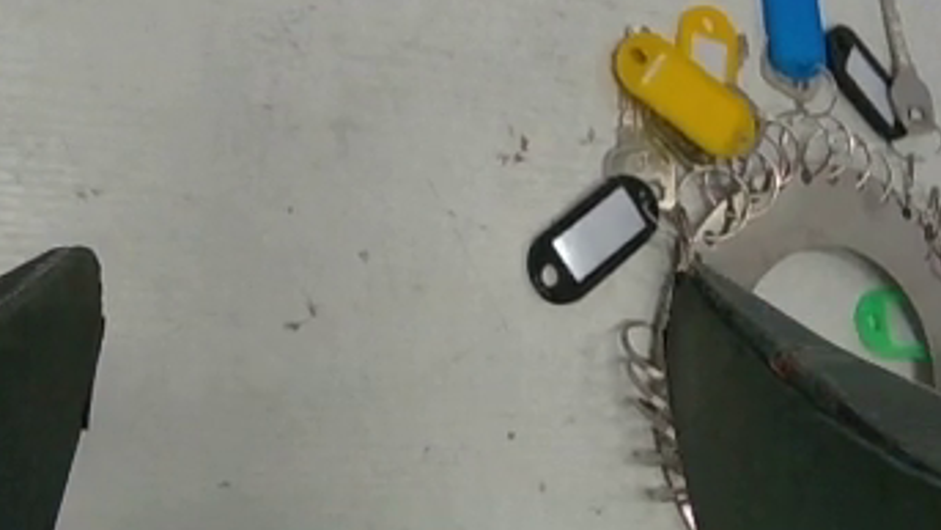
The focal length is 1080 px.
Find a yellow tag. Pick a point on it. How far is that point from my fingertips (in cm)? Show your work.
Where the fingertips would meet: pixel (377, 279), depth ≈ 14.9 cm
Yellow tag: pixel (659, 75), depth ≈ 32.1 cm
Ahead = object depth − fingertip depth = 32.1 − 14.9 = 17.2 cm
Right of the fingertips ≈ 7.8 cm
Down from the fingertips ≈ -4.1 cm
Straight-line distance = √(ahead² + right² + down²) = √(17.2² + 7.8² + (-4.1)²) = 19.3 cm
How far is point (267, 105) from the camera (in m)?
0.274
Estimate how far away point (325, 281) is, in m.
0.273
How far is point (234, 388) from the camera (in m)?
0.258
